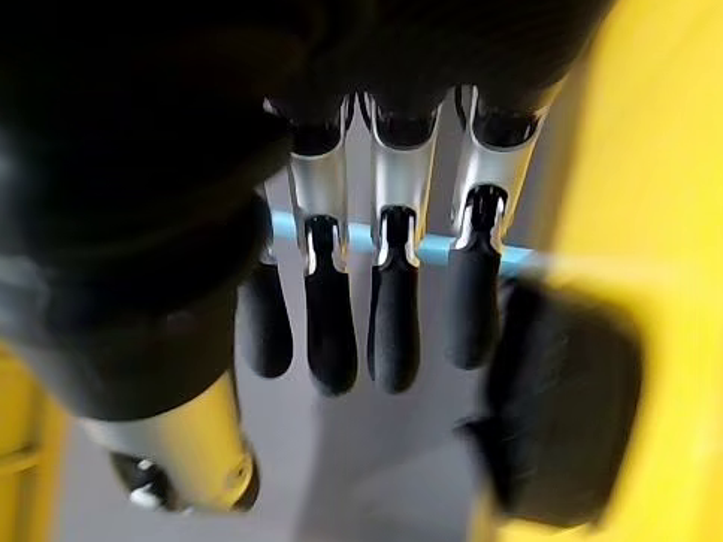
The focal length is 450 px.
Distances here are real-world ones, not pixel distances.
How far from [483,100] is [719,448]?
0.220m

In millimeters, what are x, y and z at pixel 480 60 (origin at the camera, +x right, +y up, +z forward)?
(19, 33, 75)

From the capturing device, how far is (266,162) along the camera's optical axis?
6.2cm

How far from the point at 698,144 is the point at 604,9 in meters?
0.274

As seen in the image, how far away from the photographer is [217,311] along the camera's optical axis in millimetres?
69

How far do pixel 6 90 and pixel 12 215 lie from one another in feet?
0.044

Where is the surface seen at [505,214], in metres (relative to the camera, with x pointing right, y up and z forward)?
(0.041, 0.016, 0.130)

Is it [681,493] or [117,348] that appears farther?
[681,493]

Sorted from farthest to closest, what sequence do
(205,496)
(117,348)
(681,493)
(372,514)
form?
(372,514)
(681,493)
(205,496)
(117,348)

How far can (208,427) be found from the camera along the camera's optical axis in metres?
0.090

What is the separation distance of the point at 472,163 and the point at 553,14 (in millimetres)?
58

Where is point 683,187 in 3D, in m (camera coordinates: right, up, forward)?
(0.202, 0.052, 0.290)

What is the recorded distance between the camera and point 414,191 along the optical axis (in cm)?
14.3

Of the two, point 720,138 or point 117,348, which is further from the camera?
point 720,138

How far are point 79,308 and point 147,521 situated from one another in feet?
3.889

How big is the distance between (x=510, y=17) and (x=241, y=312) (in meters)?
0.117

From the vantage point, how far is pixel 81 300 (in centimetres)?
5.9

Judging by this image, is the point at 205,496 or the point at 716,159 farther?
the point at 716,159

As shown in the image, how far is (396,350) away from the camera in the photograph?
0.145 metres

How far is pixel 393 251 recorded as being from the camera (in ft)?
0.449

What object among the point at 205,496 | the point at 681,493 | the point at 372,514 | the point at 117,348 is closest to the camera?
the point at 117,348

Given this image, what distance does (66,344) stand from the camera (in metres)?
0.062

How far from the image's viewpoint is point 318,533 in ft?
2.904
